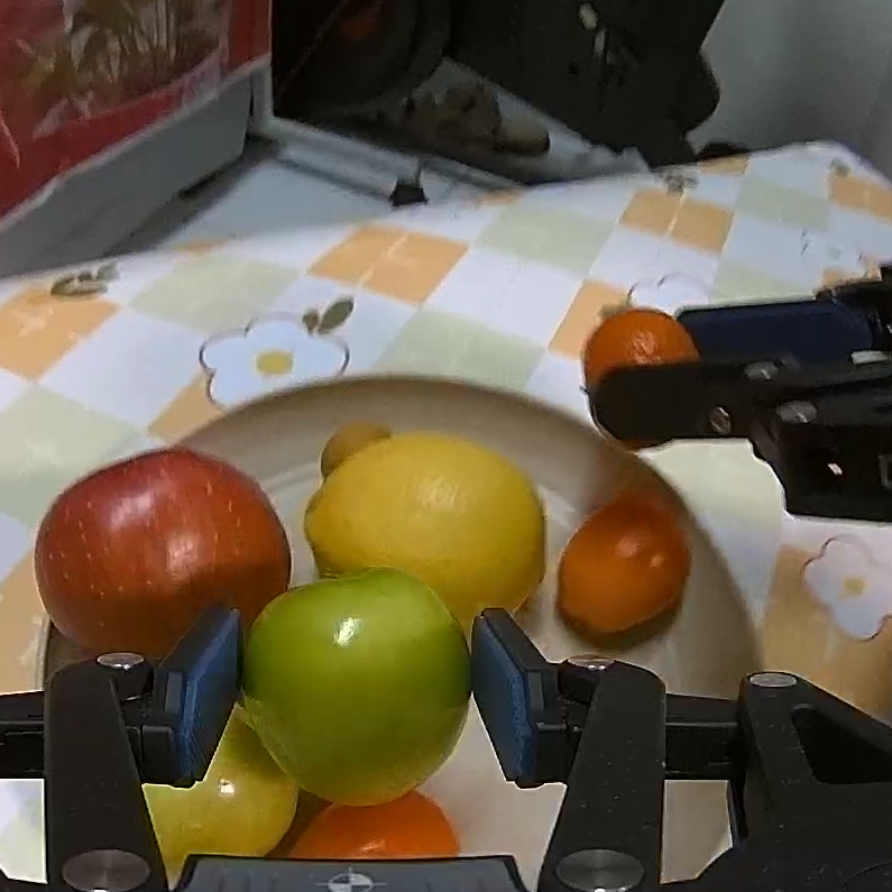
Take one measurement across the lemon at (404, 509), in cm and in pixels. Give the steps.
Physical size ≈ 6.3 cm
Edges: (324, 479), (545, 564)
Size in the image = √((545 - 324)² + (564 - 479)²) = 237 px
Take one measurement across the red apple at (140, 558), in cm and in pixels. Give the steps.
Physical size ≈ 6.3 cm
Edges: (42, 601), (271, 502)
Size in the image = √((271 - 42)² + (601 - 502)²) = 249 px
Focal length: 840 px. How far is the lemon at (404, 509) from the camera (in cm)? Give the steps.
Distance from the camera = focal length · physical size / size in the image = 840 · 6.3 / 237 = 22.3 cm
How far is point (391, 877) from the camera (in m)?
0.061
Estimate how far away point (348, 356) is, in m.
0.328
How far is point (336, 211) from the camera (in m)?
1.258
